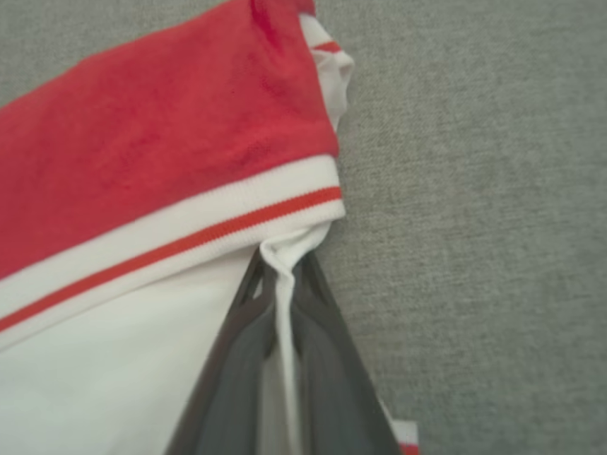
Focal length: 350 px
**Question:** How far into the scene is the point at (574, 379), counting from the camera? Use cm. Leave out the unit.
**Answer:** 8.5

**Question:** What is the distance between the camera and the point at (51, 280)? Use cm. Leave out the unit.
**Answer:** 9.6

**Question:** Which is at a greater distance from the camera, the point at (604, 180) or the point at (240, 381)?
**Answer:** point at (604, 180)

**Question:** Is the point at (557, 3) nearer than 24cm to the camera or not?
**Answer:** yes

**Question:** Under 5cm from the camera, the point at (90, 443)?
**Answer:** no

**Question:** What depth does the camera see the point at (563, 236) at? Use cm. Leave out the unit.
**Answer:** 9.5

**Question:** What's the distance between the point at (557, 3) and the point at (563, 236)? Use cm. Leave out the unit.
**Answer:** 8.8

